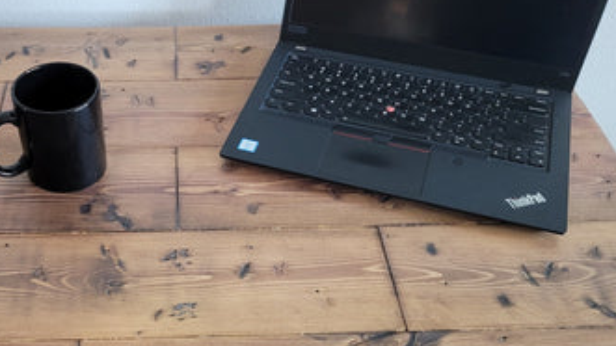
**Question:** In this picture, how far from the camera is the laptop keyboard?
**Answer:** ~35.7 inches

**Question:** The laptop keyboard length?
**Answer:** ~11.0 inches

**Question:** How far are the laptop keyboard at 417,106 and the black mug at 54,127 from each other?
**Answer:** ~14.6 inches

